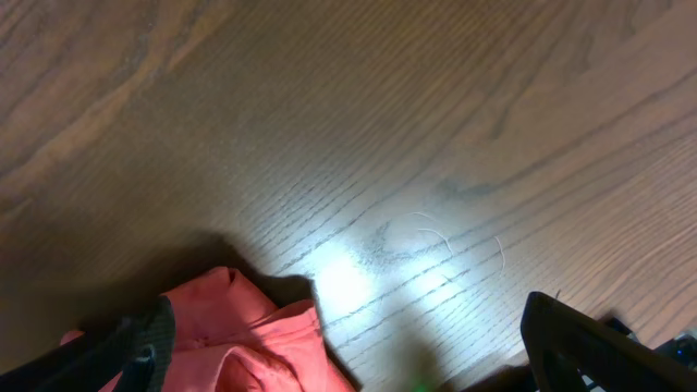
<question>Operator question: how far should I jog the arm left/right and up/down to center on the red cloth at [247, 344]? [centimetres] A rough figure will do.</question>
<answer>left 7 centimeters; down 14 centimeters</answer>
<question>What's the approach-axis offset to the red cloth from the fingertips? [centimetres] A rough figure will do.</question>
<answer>12 centimeters</answer>
